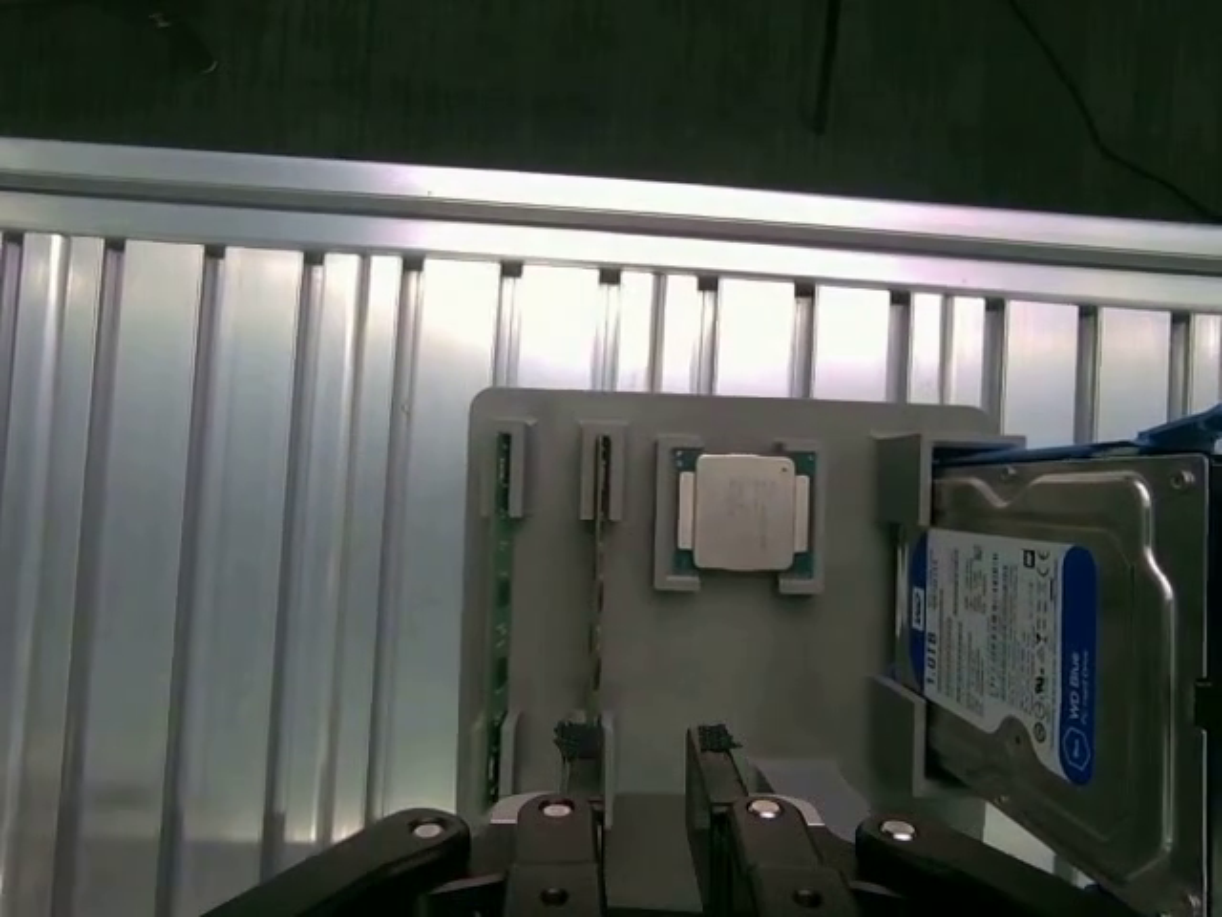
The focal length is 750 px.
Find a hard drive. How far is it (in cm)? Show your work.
Position in the image: (1054, 616)
Edge pixels: (1052, 847), (1055, 462)
Size in the image = sqrt((1055 - 1052)^2 + (847 - 462)^2) = 385 px
Physical size: about 10.0 cm
Depth = focal length * physical size / size in the image = 750 * 10.0 / 385 = 19.5 cm
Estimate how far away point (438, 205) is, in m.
0.30
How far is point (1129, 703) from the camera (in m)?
0.17
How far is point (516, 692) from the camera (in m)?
0.29
